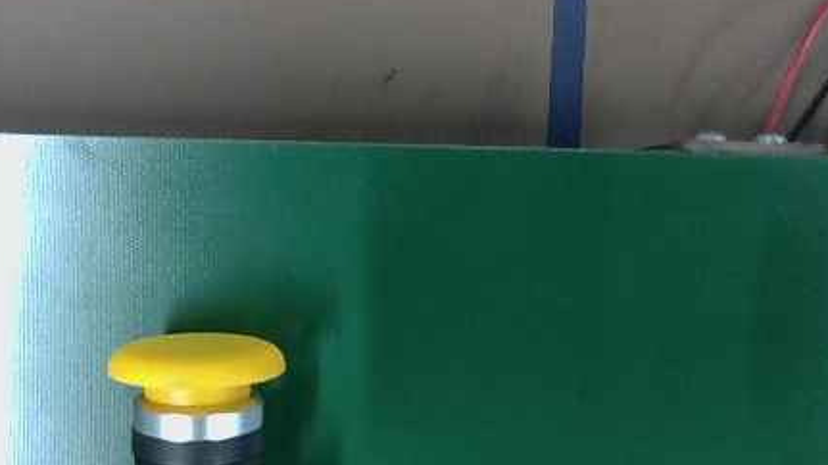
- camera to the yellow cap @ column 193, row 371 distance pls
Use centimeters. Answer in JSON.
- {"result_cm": 19.4}
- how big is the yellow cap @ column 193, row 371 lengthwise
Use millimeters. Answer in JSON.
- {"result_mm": 39}
